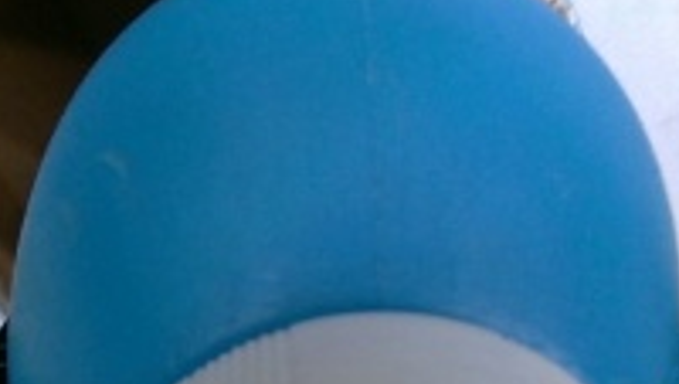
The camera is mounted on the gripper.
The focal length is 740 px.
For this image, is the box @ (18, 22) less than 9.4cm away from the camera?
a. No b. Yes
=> a
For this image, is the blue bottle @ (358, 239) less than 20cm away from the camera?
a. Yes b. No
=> a
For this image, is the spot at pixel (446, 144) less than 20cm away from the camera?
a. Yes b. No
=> a
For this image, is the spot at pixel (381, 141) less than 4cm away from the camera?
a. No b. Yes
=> a
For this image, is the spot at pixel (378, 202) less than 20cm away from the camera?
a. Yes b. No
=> a
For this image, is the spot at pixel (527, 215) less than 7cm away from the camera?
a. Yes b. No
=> b
